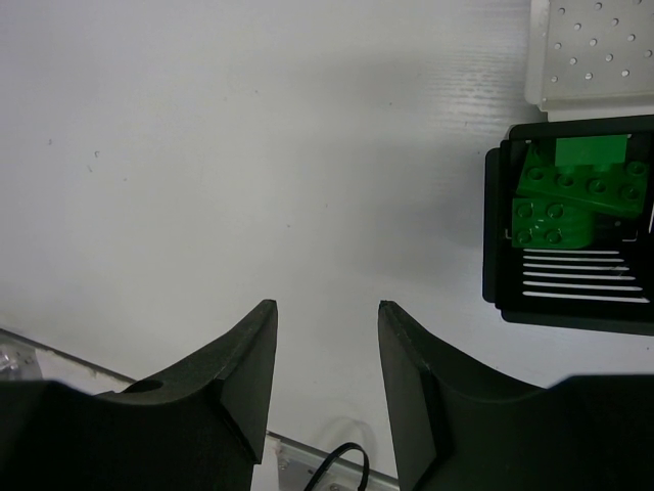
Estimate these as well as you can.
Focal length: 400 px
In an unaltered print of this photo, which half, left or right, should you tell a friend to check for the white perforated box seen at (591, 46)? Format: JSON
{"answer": "right"}
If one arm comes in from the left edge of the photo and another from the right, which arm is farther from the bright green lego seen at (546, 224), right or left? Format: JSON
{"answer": "left"}
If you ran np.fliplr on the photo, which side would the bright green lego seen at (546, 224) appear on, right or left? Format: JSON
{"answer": "left"}
